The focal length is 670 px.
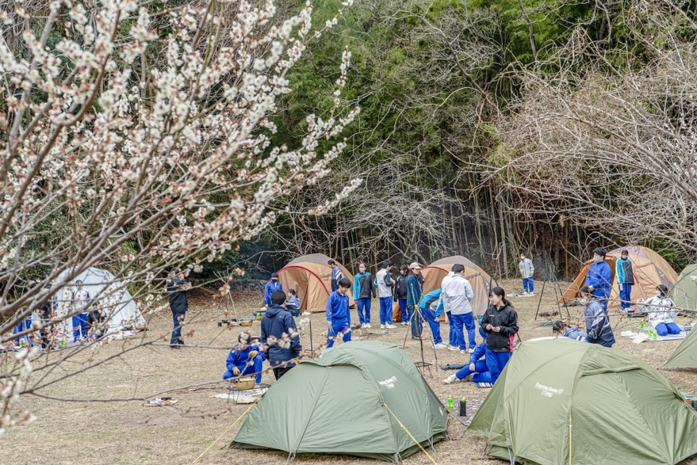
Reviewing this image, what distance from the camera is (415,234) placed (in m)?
22.7

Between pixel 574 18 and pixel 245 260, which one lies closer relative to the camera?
pixel 574 18

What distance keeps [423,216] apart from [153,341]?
19.5 metres

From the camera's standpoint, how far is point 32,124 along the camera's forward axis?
2.57 metres

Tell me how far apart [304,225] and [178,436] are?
15.5m

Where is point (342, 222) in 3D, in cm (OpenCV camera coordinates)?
(-22, -36, 2356)

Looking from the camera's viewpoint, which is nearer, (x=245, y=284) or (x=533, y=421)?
(x=533, y=421)

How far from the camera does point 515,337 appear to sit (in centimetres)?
1224

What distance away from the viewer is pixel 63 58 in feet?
45.1

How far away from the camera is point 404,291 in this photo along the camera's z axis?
589 inches

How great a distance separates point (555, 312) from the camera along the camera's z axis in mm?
14479

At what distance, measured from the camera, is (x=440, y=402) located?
743 centimetres

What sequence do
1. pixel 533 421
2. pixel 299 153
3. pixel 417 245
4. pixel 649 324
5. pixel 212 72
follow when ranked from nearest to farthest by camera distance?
pixel 212 72, pixel 299 153, pixel 533 421, pixel 649 324, pixel 417 245

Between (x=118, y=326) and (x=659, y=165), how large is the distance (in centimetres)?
378

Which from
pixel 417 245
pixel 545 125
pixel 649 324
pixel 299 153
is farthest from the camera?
pixel 417 245

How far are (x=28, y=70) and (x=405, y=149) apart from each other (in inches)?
805

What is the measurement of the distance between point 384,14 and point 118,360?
1411 cm

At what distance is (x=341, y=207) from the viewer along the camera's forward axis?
23.2m

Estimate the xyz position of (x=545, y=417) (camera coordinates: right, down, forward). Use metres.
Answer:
(1.84, 1.73, 6.27)

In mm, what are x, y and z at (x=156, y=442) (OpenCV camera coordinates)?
(-2101, 2301, 7339)

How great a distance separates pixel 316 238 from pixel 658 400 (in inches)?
728

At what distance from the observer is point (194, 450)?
703cm
